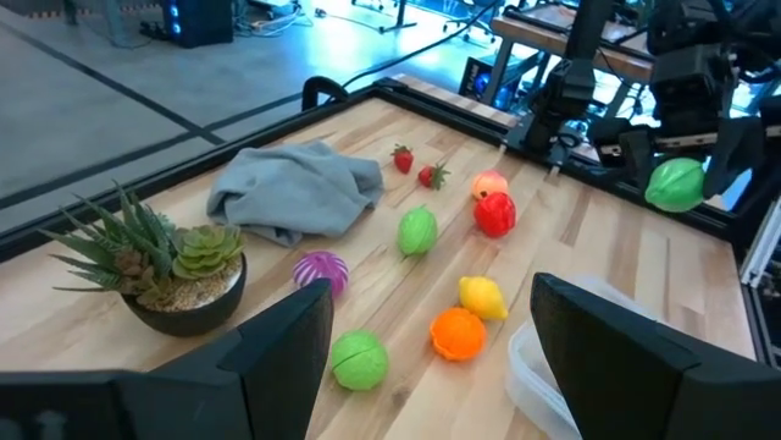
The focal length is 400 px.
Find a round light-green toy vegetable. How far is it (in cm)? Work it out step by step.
Pixel: (419, 220)
Opposite edges: (417, 208), (417, 253)
Size in the image = 253 - 208 = 45 px
Physical size ~ 5.8 cm
Distance from the camera = focal length * physical size / size in the image = 400 * 5.8 / 45 = 51.6 cm
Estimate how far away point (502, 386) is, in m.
0.380
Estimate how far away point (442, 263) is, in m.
0.499
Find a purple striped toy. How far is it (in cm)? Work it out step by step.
Pixel: (321, 264)
Opposite edges: (296, 264), (346, 278)
Size in the image = sqrt((346 - 296)**2 + (278 - 264)**2) = 52 px
Physical size ~ 5.4 cm
Distance from the camera = focal length * physical size / size in the image = 400 * 5.4 / 52 = 41.5 cm
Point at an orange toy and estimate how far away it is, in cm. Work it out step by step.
Pixel: (457, 329)
Opposite edges: (431, 334), (485, 334)
Size in the image = 485 - 431 = 54 px
Physical size ~ 5.2 cm
Distance from the camera = focal length * physical size / size in the image = 400 * 5.2 / 54 = 38.5 cm
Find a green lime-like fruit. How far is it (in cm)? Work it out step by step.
Pixel: (359, 355)
Opposite edges: (359, 330), (359, 390)
Size in the image = 390 - 330 = 60 px
Physical size ~ 4.9 cm
Distance from the camera = focal length * physical size / size in the image = 400 * 4.9 / 60 = 32.7 cm
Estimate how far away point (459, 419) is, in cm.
34.7
